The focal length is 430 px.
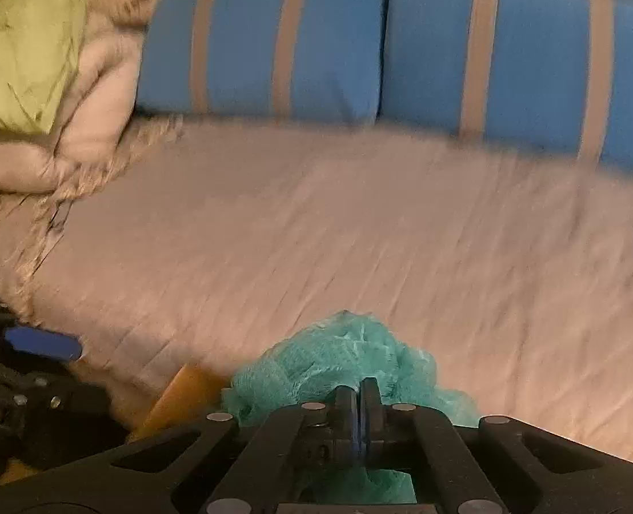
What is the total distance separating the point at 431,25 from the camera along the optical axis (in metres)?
0.659

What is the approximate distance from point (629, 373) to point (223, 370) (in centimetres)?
40.7

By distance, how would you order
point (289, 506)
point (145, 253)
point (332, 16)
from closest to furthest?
1. point (289, 506)
2. point (145, 253)
3. point (332, 16)

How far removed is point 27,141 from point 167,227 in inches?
16.28

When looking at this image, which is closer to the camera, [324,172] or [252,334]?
[252,334]

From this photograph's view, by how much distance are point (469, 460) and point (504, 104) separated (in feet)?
2.319

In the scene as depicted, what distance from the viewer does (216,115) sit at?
2.997ft

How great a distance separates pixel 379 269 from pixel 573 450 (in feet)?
1.332

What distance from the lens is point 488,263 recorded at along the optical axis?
0.460 metres

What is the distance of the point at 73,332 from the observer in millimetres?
546

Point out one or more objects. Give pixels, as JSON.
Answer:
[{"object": "teal mesh bath pouf", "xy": [338, 362]}]

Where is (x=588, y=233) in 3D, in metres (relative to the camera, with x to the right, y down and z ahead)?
(0.351, -0.036, 0.475)

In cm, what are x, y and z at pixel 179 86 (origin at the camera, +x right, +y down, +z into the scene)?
(-31.3, -38.4, 87.8)

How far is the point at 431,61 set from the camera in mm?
683

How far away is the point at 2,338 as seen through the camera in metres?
0.211

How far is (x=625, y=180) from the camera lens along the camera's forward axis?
0.568 meters

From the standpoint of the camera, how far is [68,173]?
0.778 meters

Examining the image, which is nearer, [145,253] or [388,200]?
[145,253]
